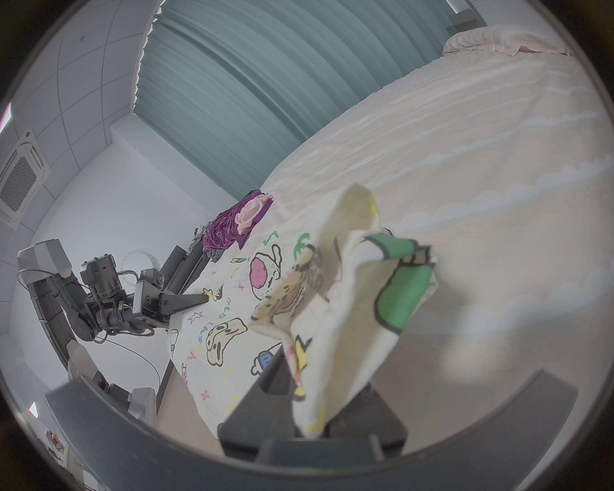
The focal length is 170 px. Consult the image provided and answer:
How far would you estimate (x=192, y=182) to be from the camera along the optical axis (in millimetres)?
2020

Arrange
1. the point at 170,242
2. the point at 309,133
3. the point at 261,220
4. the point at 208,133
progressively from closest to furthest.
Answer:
the point at 261,220 < the point at 309,133 < the point at 208,133 < the point at 170,242

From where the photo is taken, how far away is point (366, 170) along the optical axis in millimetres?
213

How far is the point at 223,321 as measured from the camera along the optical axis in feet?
0.452

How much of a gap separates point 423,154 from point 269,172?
2.070 meters

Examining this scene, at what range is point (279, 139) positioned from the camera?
1542 mm

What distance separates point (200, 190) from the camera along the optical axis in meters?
2.095

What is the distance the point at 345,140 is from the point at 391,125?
0.158m

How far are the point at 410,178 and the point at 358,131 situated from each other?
31.7 cm

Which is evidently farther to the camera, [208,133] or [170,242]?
[170,242]

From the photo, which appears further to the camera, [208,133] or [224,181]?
[224,181]

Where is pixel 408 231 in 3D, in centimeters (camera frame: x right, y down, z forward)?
(7.8, -1.1, 11.5)

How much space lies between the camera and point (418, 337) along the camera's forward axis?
0.234 feet

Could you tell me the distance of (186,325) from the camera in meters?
0.160

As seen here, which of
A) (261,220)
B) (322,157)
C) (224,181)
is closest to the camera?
(322,157)

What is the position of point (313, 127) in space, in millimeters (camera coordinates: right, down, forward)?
(61, -1105, 1342)

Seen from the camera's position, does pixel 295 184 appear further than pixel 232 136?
No

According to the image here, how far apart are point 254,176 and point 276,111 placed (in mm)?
943

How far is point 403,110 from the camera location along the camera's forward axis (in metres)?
0.254

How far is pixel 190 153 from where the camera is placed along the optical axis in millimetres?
1898

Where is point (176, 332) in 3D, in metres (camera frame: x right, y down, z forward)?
(-0.164, 0.109, 0.161)

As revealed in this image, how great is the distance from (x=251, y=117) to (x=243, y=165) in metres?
0.662

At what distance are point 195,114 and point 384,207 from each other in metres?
2.434
